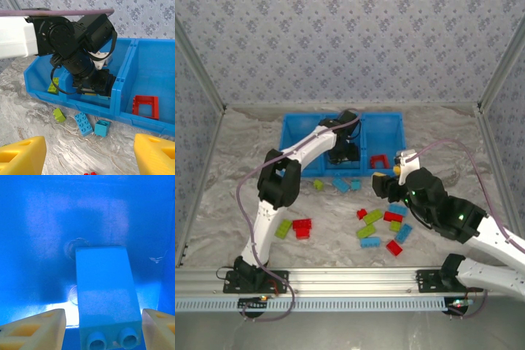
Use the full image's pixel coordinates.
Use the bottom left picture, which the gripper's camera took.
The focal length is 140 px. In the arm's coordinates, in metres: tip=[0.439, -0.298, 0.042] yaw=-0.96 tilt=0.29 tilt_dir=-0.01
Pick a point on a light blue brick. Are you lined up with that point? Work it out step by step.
Light blue brick: at (105, 288)
Where the gripper would land: (103, 316)
Offset right in the picture ≈ 0.000 m
Offset up in the picture ≈ 0.024 m
Picture right, in the arm's axes = (cos(yaw), sin(yaw)) = (cos(-0.96), sin(-0.96)) = (0.574, -0.819)
Picture up, in the arm's axes = (-sin(yaw), cos(yaw)) = (0.819, 0.574)
Move = offset right · picture right + offset up · picture up = 0.000 · (0.574, -0.819) + 0.024 · (0.819, 0.574) = (0.020, 0.014) m
New position = tip + move = (0.439, -0.298) + (0.020, 0.014) = (0.459, -0.284) m
Length of the move = √(0.020² + 0.014²) = 0.024 m
Lined up (within 0.02 m)? 0.024 ≥ 0.02, so no
